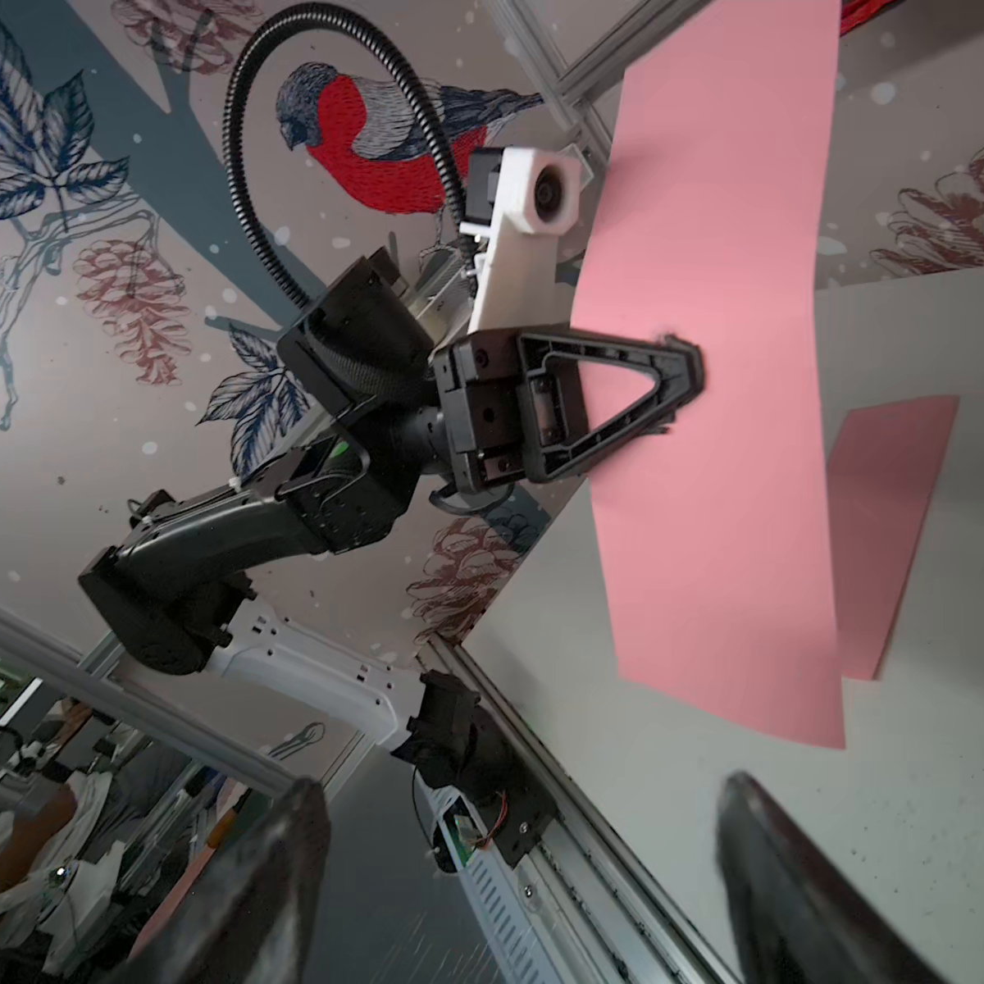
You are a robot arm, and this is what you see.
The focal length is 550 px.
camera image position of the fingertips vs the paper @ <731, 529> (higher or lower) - lower
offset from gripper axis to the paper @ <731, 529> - right: 8 centimetres / down: 2 centimetres
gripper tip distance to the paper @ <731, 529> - 15 centimetres
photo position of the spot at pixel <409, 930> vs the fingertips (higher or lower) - lower
